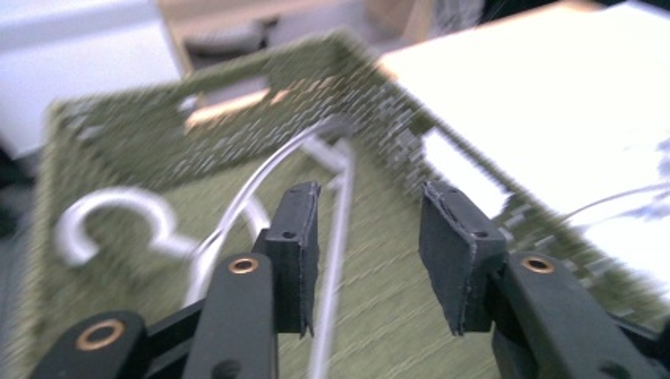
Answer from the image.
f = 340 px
In this image, the depth of the surface at x=583, y=149 is roughly 378mm.
In camera coordinates, the surface at x=65, y=313 has a depth of 174mm.
The distance between the lens and the surface at x=566, y=135 is 395mm.
In this photo, of the surface at x=75, y=310 and the surface at x=13, y=147, the more distant one is the surface at x=13, y=147.
Between the surface at x=583, y=149 and the surface at x=13, y=147, the distance is 1621mm.
The surface at x=560, y=225 sits 180mm from the camera.
The surface at x=65, y=313 and the surface at x=75, y=310 sit about 10mm from each other.
The range from the camera to the surface at x=533, y=204 is 191mm.
